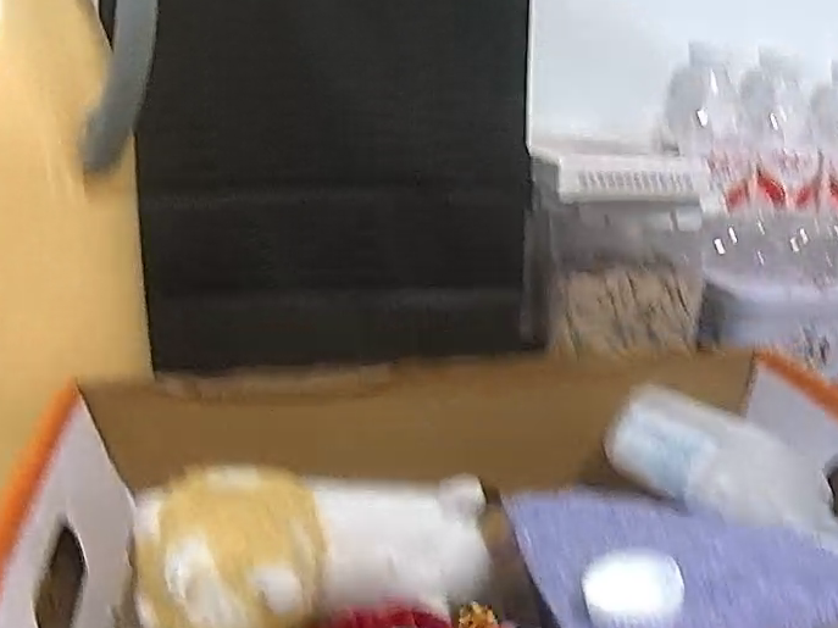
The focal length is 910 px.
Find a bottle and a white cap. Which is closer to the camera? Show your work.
Bottle: at (704, 450), depth ≈ 35.5 cm
White cap: at (631, 589), depth ≈ 26.7 cm
Compare the depths: 26.7 < 35.5
Answer: white cap
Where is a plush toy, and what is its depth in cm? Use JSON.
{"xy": [278, 549], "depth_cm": 26.1}
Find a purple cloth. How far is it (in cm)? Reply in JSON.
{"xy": [717, 585], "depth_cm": 26.9}
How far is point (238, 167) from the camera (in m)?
0.503
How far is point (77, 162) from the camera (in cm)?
35.6
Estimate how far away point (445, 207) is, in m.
0.530
